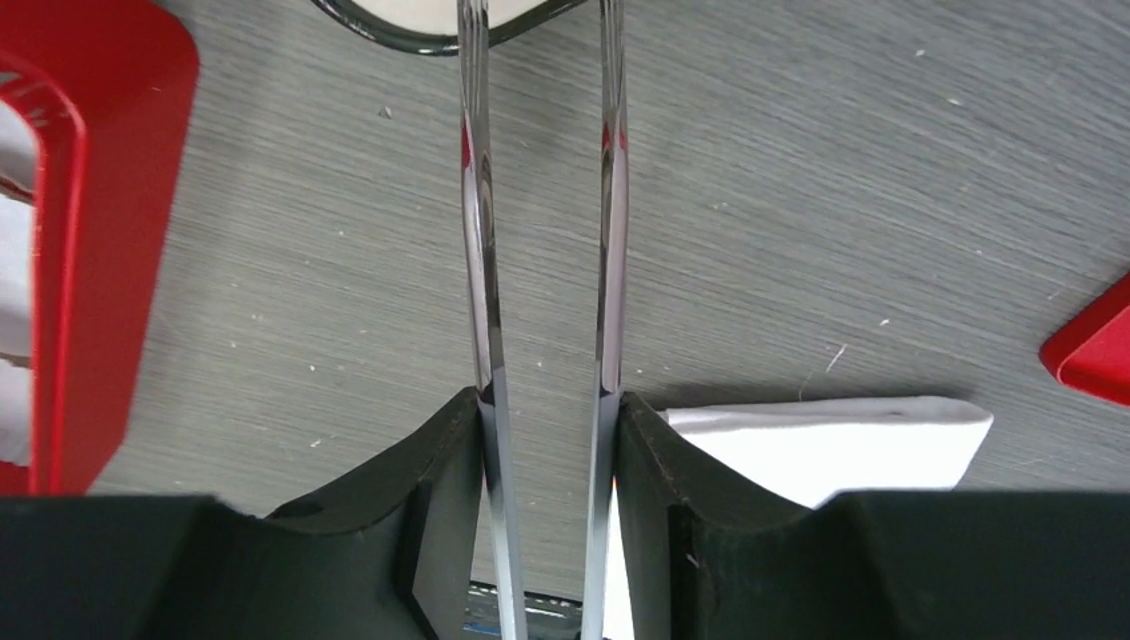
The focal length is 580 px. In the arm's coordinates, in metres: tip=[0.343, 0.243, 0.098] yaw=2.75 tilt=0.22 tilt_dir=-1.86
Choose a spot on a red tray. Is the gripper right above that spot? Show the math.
Red tray: pixel (1085, 354)
Spot straight below the gripper: (553, 239)
Offset right in the image ≈ 0.227 m
Offset up in the image ≈ -0.051 m
Image right, in the arm's axes = (cos(yaw), sin(yaw)) = (cos(2.75), sin(2.75)) = (-0.924, 0.382)
Image up, in the arm's axes = (-sin(yaw), cos(yaw)) = (-0.382, -0.924)
Move = offset right · image right + offset up · image up = 0.227 · (-0.924, 0.382) + (-0.051) · (-0.382, -0.924) = (-0.190, 0.134) m
New position = tip + move = (0.343, 0.243) + (-0.190, 0.134) = (0.153, 0.377) m
Length of the move = √((-0.190)² + 0.134²) = 0.232 m
Lined up (within 0.02 m)? 0.232 ≥ 0.02, so no
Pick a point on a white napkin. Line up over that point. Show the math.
White napkin: pixel (825, 447)
Spot straight below the gripper: (553, 239)
Offset right in the image ≈ 0.122 m
Offset up in the image ≈ -0.094 m
Image right, in the arm's axes = (cos(yaw), sin(yaw)) = (cos(2.75), sin(2.75)) = (-0.924, 0.382)
Image up, in the arm's axes = (-sin(yaw), cos(yaw)) = (-0.382, -0.924)
Move = offset right · image right + offset up · image up = 0.122 · (-0.924, 0.382) + (-0.094) · (-0.382, -0.924) = (-0.077, 0.133) m
New position = tip + move = (0.343, 0.243) + (-0.077, 0.133) = (0.266, 0.376) m
Length of the move = √((-0.077)² + 0.133²) = 0.154 m
Lined up already (within 0.02 m)? 0.154 ≥ 0.02, so no
